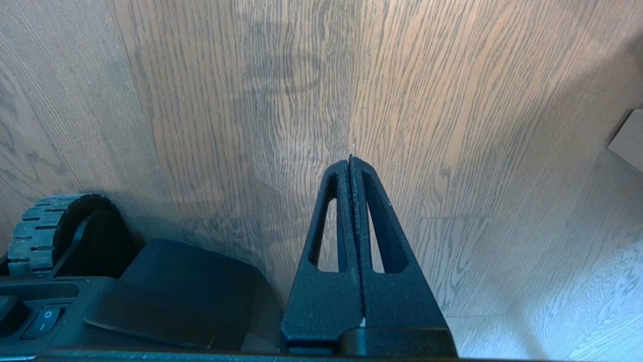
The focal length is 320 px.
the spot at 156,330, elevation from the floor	19.1 centimetres
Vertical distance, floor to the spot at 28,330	19.8 centimetres
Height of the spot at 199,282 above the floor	8.7 centimetres
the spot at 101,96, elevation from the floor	0.0 centimetres
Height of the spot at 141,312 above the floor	17.5 centimetres
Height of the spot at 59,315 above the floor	18.4 centimetres
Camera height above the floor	37.5 centimetres
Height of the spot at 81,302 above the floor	17.5 centimetres
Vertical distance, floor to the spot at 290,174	0.0 centimetres
